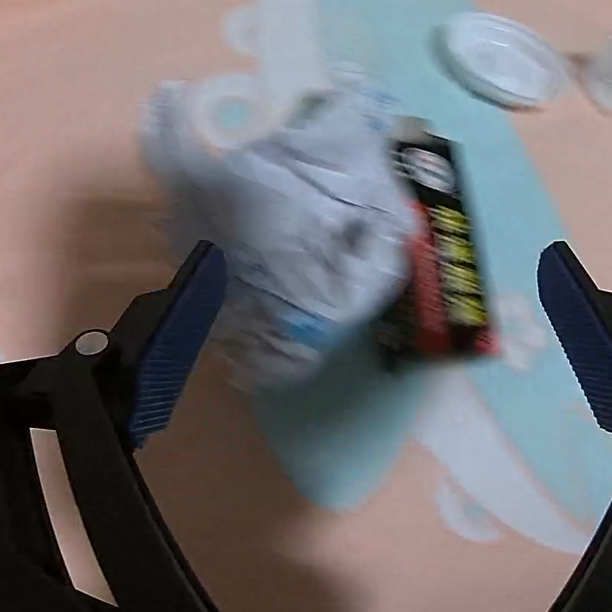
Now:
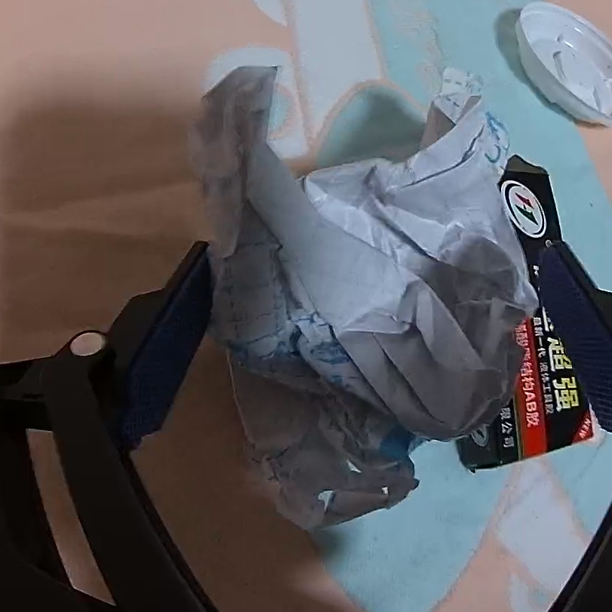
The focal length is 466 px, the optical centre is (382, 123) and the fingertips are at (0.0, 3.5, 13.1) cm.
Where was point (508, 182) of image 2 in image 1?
[413, 149]
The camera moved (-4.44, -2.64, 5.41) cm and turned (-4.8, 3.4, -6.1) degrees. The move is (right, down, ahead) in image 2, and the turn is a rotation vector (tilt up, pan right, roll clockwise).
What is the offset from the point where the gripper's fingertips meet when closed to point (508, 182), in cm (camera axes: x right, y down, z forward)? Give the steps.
Same point in image 1: (413, 149)
Lens distortion: small
Without the rotation = (413, 149) rotated by (4.8, -3.4, 6.1) degrees = (384, 112)
Disparity in x = 384 - 508 = -124 px
Pixels from centre = 384 - 382 = 2 px
Depth = (focal length * move right - pixels from centre * move ahead) / disparity = (466 * (-4.44) - 2 * 5.41) / (-124) = (-2069.04 - 10.82) / (-124) = -2079.86 / (-124) = 16.8 cm
Right of the camera: about 4.7 cm
Down from the camera: about 2.2 cm
Offset = (right, down, depth) - fingertips = (4.7, 2.2, 16.8) - (0.0, 3.5, 13.1) = (4.7, -1.3, 3.7) cm
Would the fingertips close on that exact spot? no
